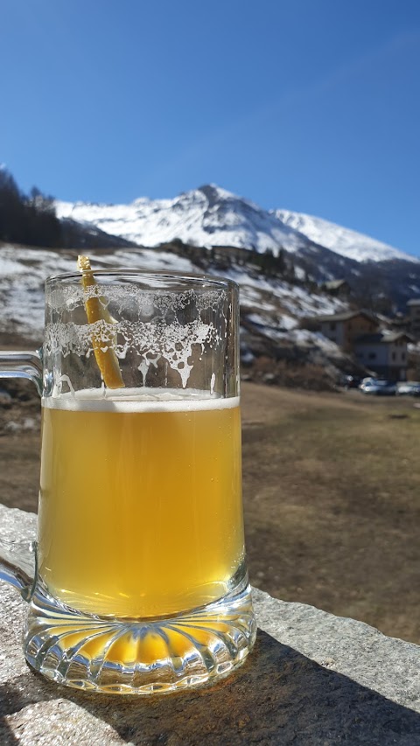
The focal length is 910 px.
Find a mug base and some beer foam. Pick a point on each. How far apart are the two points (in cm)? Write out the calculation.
Mug base: pixel (139, 645), depth: about 34.3 cm
Beer foam: pixel (139, 400), depth: about 36.3 cm
Gap across the image: about 9.2 cm
Depth gap = 36.3 - 34.3 = 2.0 cm
Distance = sqrt(gap across the image^2 + depth gap^2) = sqrt(9.2^2 + 2.0^2) = 9.4 cm
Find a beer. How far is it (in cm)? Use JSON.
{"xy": [140, 501], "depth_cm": 35.0}
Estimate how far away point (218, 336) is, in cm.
38.1
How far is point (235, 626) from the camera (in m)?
0.369
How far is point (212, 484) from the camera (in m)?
0.366
